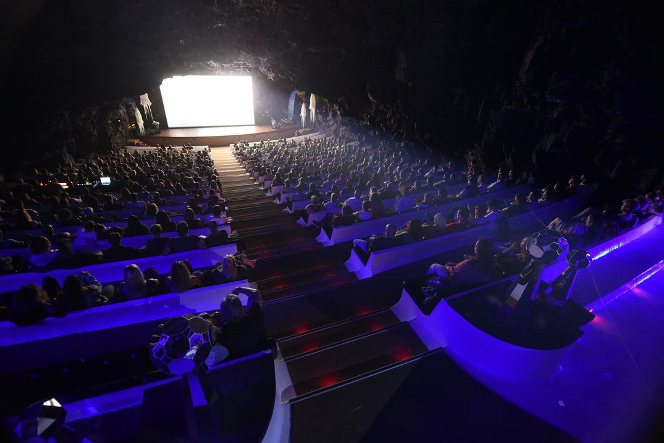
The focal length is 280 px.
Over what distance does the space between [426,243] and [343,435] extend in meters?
3.67

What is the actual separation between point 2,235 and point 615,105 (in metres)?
17.1

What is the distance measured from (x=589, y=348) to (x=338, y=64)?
16.9 metres

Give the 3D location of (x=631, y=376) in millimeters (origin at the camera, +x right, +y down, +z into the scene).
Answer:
(3793, 1963, 3539)

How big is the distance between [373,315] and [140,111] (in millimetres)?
30561

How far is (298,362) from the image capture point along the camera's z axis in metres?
3.62

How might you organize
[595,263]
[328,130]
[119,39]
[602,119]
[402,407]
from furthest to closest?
[328,130] > [119,39] > [602,119] > [595,263] > [402,407]

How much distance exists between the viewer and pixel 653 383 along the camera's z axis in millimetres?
3441

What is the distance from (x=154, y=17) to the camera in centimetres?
1215

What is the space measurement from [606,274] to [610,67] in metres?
8.13

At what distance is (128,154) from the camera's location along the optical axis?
16.3m

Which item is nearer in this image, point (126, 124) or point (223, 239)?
point (223, 239)

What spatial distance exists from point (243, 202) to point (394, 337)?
8006mm

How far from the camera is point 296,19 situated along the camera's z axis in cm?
1297

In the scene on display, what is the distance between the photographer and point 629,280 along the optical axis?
16.6 ft

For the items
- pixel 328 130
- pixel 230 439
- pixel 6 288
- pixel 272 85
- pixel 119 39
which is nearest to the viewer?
pixel 230 439

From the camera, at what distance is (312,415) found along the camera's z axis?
2967 millimetres

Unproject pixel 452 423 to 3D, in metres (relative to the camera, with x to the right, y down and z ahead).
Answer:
(1.27, 2.13, 2.95)

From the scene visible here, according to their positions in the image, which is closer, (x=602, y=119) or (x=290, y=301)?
(x=290, y=301)

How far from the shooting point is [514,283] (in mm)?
3750

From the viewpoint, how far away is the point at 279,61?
57.7 ft

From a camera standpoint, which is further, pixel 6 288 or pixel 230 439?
pixel 6 288

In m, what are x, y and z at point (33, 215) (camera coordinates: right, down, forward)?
(-7.54, -0.16, 7.05)
